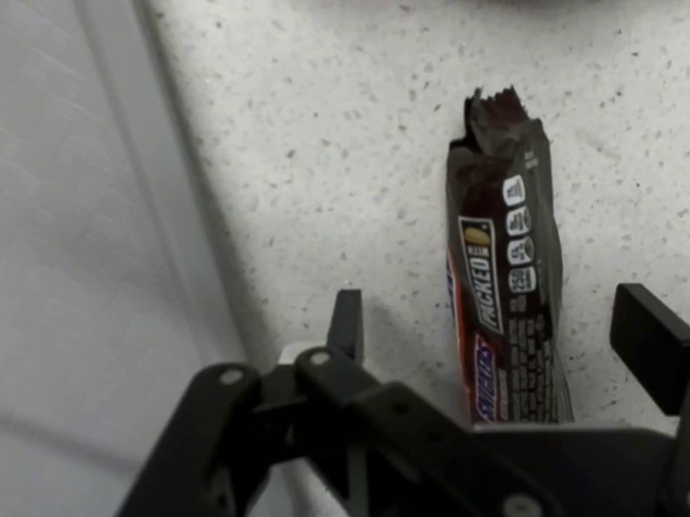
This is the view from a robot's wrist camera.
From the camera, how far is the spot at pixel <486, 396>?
0.168 metres

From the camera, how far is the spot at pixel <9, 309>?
0.175 metres

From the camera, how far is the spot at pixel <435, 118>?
0.157 metres

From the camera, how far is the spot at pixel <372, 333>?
0.182 metres

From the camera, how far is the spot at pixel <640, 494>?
0.075 metres

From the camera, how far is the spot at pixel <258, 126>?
0.157 metres

